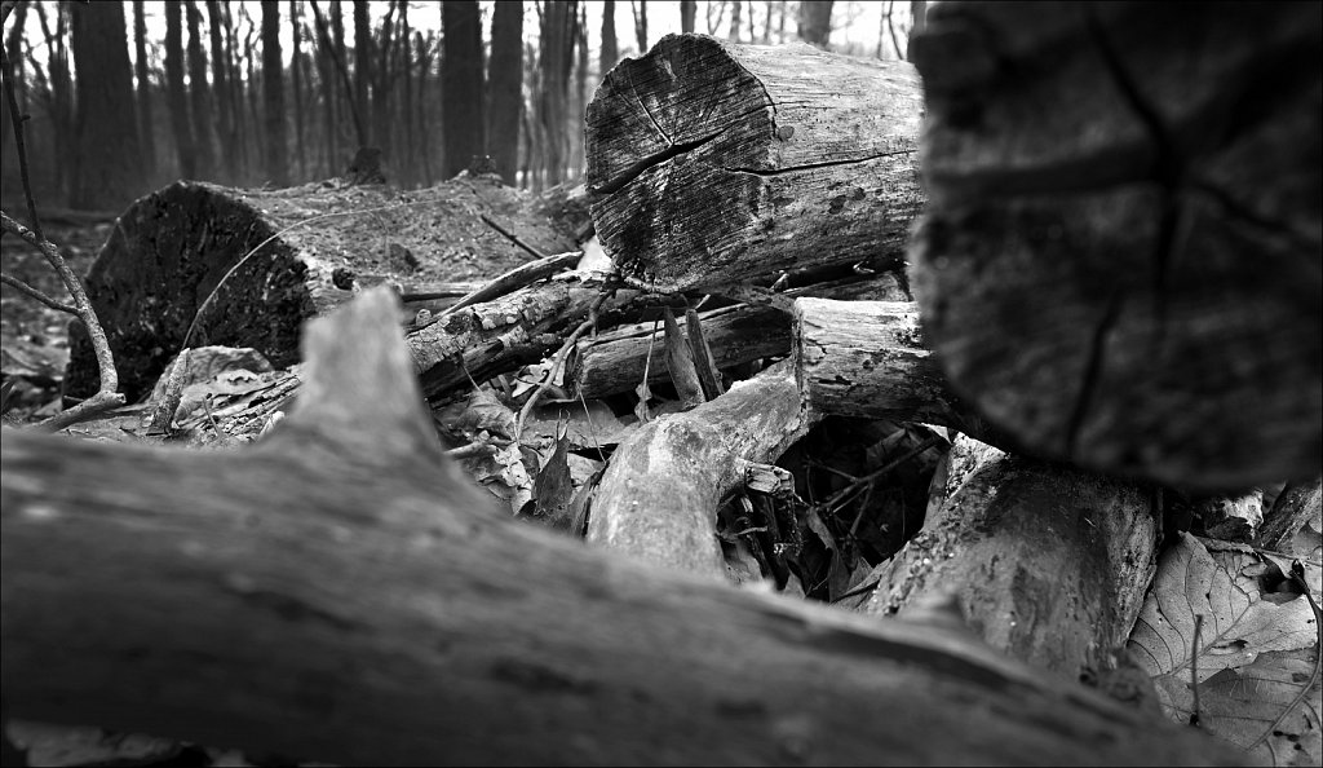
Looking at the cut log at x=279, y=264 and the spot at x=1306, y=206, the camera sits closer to the spot at x=1306, y=206.
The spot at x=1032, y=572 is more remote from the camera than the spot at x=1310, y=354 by 0.18 meters.
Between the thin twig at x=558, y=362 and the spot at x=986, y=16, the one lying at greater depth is the thin twig at x=558, y=362.
